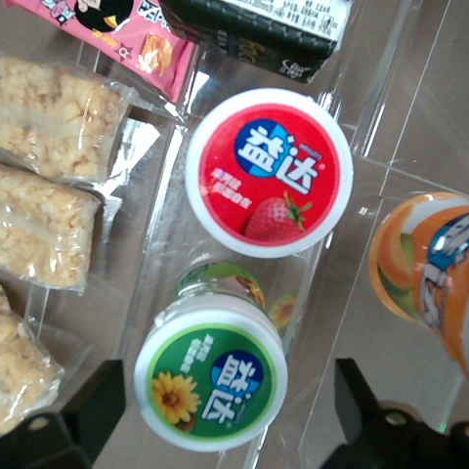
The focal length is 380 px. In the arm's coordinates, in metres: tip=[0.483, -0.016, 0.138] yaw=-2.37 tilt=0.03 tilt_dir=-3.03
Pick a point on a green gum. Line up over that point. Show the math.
Green gum: pixel (210, 383)
Spot straight below the gripper: (232, 364)
Gap right in the picture: about -0.006 m
Gap up in the picture: about 0.005 m (measured parallel to the ground, though from here the point appears below the landing spot)
Picture right, in the arm's axes = (cos(yaw), sin(yaw)) = (cos(-2.37), sin(-2.37)) = (-0.717, -0.697)
Picture up, in the arm's axes = (-sin(yaw), cos(yaw)) = (0.697, -0.717)
Move = gap right * picture right + gap up * picture up = -0.006 * (-0.717, -0.697) + 0.005 * (0.697, -0.717) = (0.008, 0.001) m
Target = tip + move = (0.483, -0.016) + (0.008, 0.001) = (0.491, -0.015) m
Distance to move = sqrt(0.008^2 + 0.001^2) = 0.008 m
Lined up to begin with (within 0.02 m)? 0.008 < 0.02, so yes
